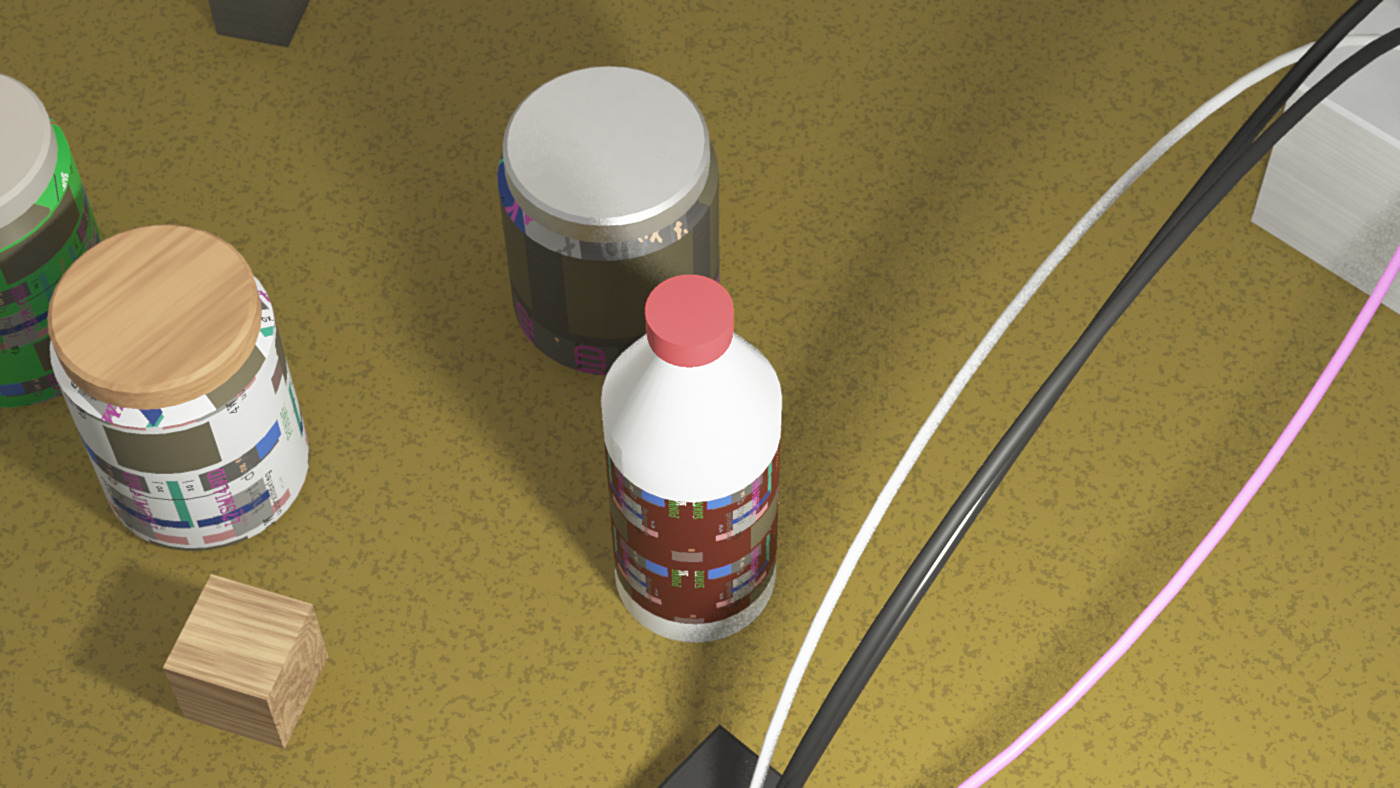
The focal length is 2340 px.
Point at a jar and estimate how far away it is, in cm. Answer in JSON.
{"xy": [179, 386], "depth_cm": 85.7}
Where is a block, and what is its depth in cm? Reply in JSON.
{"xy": [246, 661], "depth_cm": 87.5}
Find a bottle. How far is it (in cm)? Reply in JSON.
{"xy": [693, 467], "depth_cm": 82.0}
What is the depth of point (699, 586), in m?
0.89
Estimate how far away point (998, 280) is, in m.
1.02
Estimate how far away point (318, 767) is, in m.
0.90
